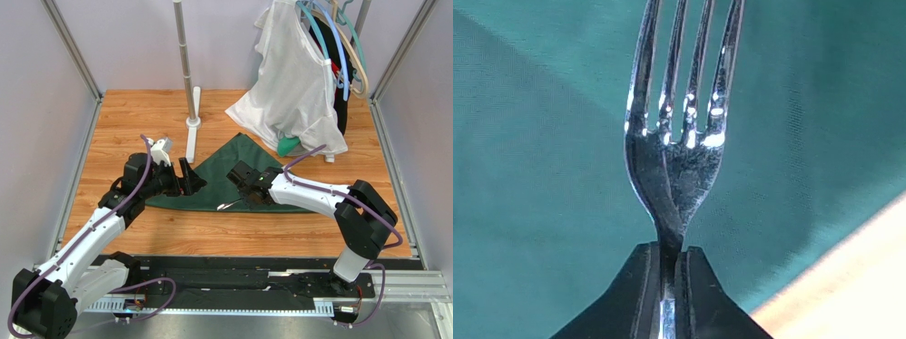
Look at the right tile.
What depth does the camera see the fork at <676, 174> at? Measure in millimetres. Close to 130 mm.
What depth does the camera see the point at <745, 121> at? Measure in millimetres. Close to 167 mm.
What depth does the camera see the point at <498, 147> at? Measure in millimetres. Close to 213 mm.
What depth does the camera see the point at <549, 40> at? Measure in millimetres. Close to 179 mm.
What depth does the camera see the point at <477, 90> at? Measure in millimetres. Close to 202 mm.
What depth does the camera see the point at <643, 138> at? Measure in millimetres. Close to 129 mm.
